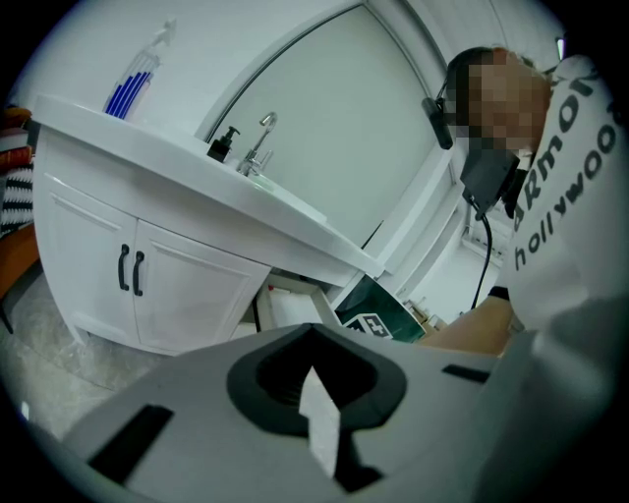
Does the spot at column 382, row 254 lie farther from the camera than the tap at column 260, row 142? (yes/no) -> yes
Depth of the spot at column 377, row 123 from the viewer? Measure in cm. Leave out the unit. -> 86.6
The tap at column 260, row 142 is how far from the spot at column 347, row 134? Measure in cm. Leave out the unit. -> 66.8
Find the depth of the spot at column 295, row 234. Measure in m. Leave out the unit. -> 0.280
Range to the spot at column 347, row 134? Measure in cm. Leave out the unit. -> 84.0
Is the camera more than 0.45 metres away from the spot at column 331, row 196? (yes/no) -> yes
